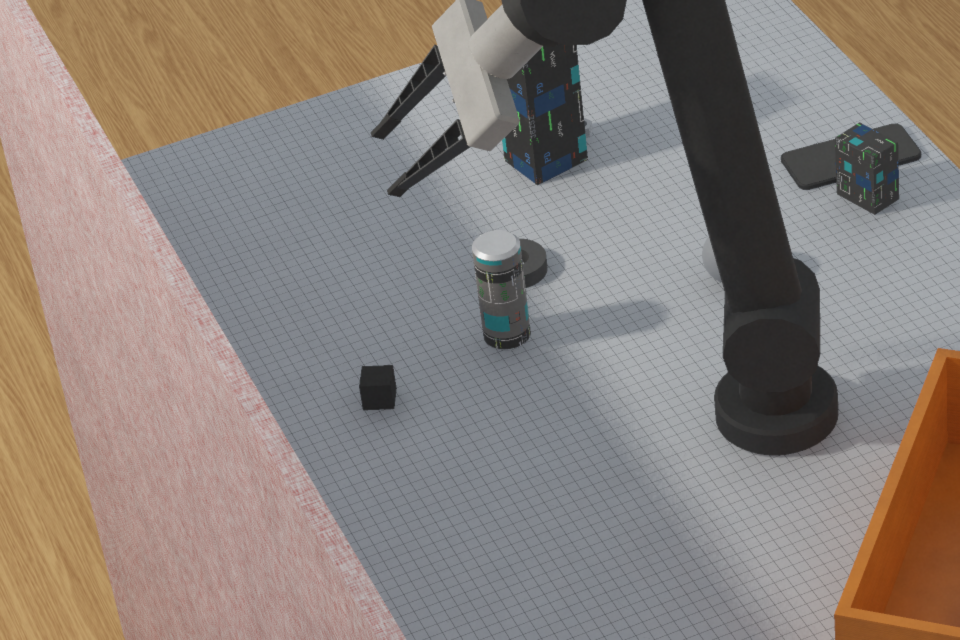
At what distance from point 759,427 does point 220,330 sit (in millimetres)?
677

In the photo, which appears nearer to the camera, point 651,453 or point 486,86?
point 486,86

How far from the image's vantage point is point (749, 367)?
10.217ft

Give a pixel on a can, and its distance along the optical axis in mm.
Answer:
(501,290), 3300 mm

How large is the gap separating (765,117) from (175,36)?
1935 mm

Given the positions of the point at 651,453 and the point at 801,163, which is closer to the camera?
the point at 651,453

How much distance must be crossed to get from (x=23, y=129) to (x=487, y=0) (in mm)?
2015

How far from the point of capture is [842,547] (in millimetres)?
3059

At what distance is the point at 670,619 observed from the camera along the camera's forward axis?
3.004m

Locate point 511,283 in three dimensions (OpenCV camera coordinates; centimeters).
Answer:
(3.4, -4.0, 329.9)

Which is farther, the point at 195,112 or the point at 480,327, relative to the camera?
the point at 195,112

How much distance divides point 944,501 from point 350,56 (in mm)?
2357

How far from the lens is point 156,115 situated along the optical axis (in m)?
5.168

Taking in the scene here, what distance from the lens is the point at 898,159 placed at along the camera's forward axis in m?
3.463

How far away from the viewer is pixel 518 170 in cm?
361.7

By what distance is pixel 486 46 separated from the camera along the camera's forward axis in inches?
114.66

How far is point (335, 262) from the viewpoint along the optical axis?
3.516 m

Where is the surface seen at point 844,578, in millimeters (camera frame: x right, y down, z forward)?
(364, 258, 3024)
